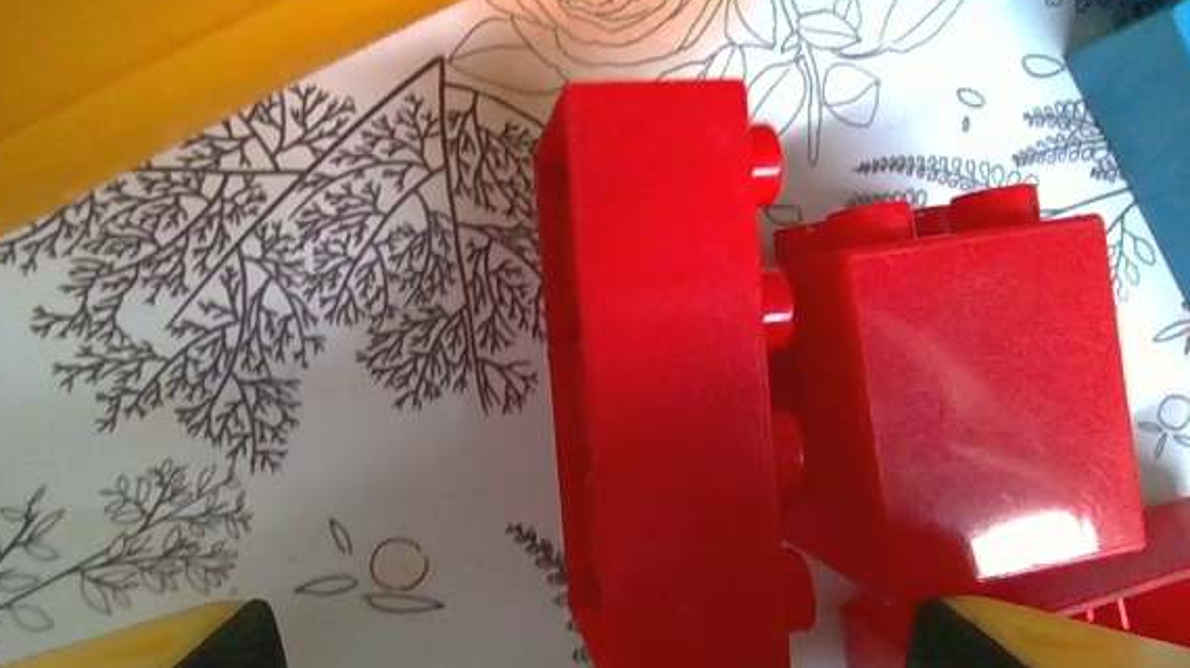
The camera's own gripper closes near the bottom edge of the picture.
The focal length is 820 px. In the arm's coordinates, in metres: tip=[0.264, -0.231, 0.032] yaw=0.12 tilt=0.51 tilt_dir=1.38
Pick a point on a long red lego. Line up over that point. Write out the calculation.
Long red lego: pixel (667, 464)
Where the gripper would land: (594, 637)
Error right in the image ≈ 0.006 m
Error up in the image ≈ 0.021 m
Image right, in the arm's axes = (cos(yaw), sin(yaw)) = (cos(0.12), sin(0.12)) = (0.993, 0.120)
Image up, in the arm's axes = (-sin(yaw), cos(yaw)) = (-0.120, 0.993)
Move = error right × image right + error up × image up = 0.006 × (0.993, 0.120) + 0.021 × (-0.120, 0.993) = (0.003, 0.022) m
New position = tip + move = (0.264, -0.231) + (0.003, 0.022) = (0.267, -0.209) m
Distance to move = √(0.003² + 0.022²) = 0.022 m
Lined up before the move (within 0.02 m)? 0.022 ≥ 0.02, so no
